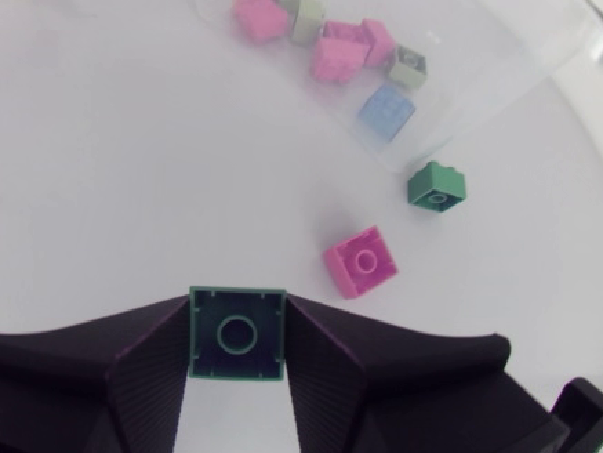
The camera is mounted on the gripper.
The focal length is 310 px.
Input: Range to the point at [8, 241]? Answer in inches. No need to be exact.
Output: 6 in, roughly.
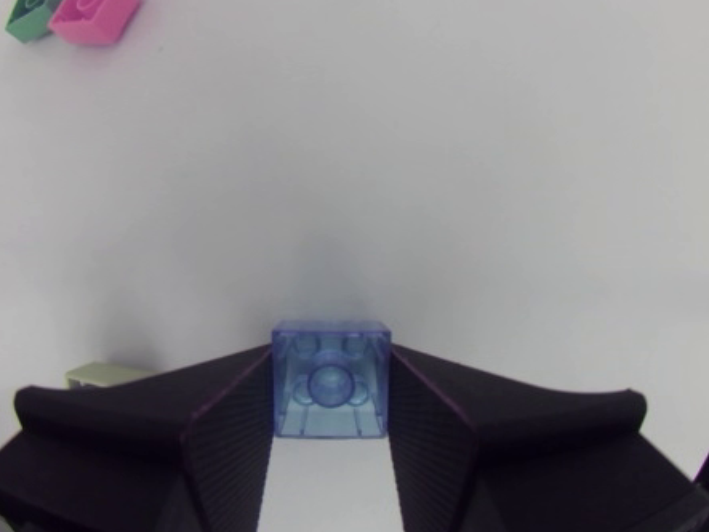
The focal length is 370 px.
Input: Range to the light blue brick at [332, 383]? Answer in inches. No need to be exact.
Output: 4 in, roughly.
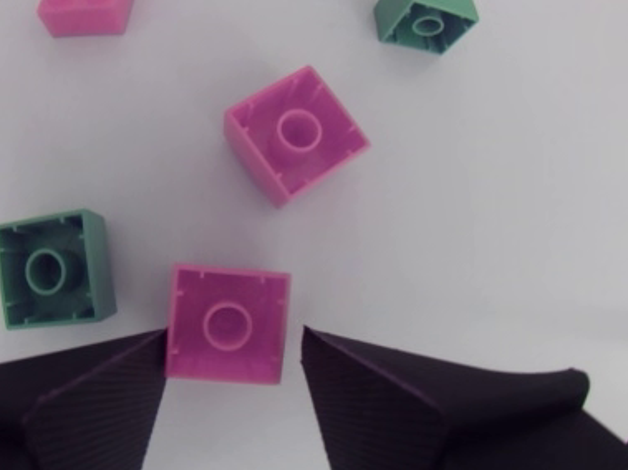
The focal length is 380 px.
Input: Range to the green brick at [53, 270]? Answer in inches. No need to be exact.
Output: 4 in, roughly.
